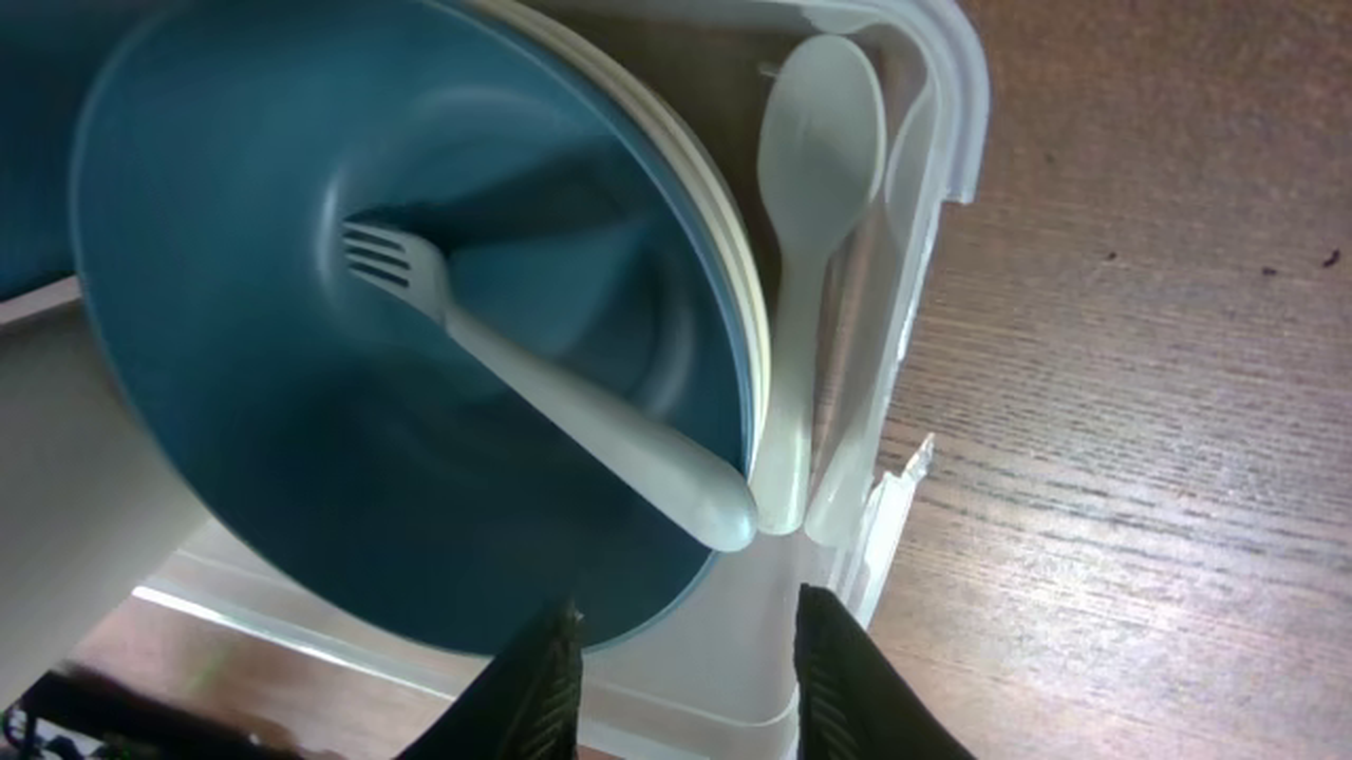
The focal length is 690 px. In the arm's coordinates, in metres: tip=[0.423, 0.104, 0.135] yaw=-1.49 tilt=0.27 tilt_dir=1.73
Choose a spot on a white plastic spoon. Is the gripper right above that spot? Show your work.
White plastic spoon: at (818, 161)
Going straight down, the gripper lands at: (789, 306)
Gap right in the image ≈ 0.006 m
Gap up in the image ≈ 0.045 m
Image right, in the arm's axes = (cos(yaw), sin(yaw)) = (cos(-1.49), sin(-1.49)) = (0.081, -0.997)
Image up, in the arm's axes = (-sin(yaw), cos(yaw)) = (0.997, 0.081)
Move = gap right × image right + gap up × image up = 0.006 × (0.081, -0.997) + 0.045 × (0.997, 0.081) = (0.045, -0.002) m
Goal = tip + move = (0.423, 0.104) + (0.045, -0.002) = (0.468, 0.102) m
Length of the move = √(0.045² + (-0.002)²) = 0.045 m
Lined up (within 0.02 m)? 0.045 ≥ 0.02, so no
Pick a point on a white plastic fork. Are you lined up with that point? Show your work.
White plastic fork: at (668, 467)
Going straight down, the gripper lands at: (789, 306)
Gap right in the image ≈ -0.014 m
Gap up in the image ≈ -0.007 m
Image right, in the arm's axes = (cos(yaw), sin(yaw)) = (cos(-1.49), sin(-1.49)) = (0.081, -0.997)
Image up, in the arm's axes = (-sin(yaw), cos(yaw)) = (0.997, 0.081)
Move = gap right × image right + gap up × image up = -0.014 × (0.081, -0.997) + (-0.007) × (0.997, 0.081) = (-0.008, 0.013) m
Goal = tip + move = (0.423, 0.104) + (-0.008, 0.013) = (0.415, 0.117) m
Length of the move = √((-0.008)² + 0.013²) = 0.015 m
Lined up (within 0.02 m)? 0.015 < 0.02, so yes
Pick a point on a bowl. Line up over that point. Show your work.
Bowl: at (288, 117)
Going straight down, the gripper lands at: (789, 306)
Gap right in the image ≈ -0.124 m
Gap up in the image ≈ 0.057 m
Image right, in the arm's axes = (cos(yaw), sin(yaw)) = (cos(-1.49), sin(-1.49)) = (0.081, -0.997)
Image up, in the arm's axes = (-sin(yaw), cos(yaw)) = (0.997, 0.081)
Move = gap right × image right + gap up × image up = -0.124 × (0.081, -0.997) + 0.057 × (0.997, 0.081) = (0.047, 0.128) m
Goal = tip + move = (0.423, 0.104) + (0.047, 0.128) = (0.470, 0.232) m
Length of the move = √(0.047² + 0.128²) = 0.136 m
Lined up to begin with (within 0.02 m)? 0.136 ≥ 0.02, so no
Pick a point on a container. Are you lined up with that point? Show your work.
Container: at (687, 693)
Going straight down, the gripper lands at: (789, 306)
Gap right in the image ≈ -0.014 m
Gap up in the image ≈ -0.098 m
Image right, in the arm's axes = (cos(yaw), sin(yaw)) = (cos(-1.49), sin(-1.49)) = (0.081, -0.997)
Image up, in the arm's axes = (-sin(yaw), cos(yaw)) = (0.997, 0.081)
Move = gap right × image right + gap up × image up = -0.014 × (0.081, -0.997) + (-0.098) × (0.997, 0.081) = (-0.099, 0.006) m
Goal = tip + move = (0.423, 0.104) + (-0.099, 0.006) = (0.324, 0.110) m
Length of the move = √((-0.099)² + 0.006²) = 0.099 m
Lined up (within 0.02 m)? 0.099 ≥ 0.02, so no
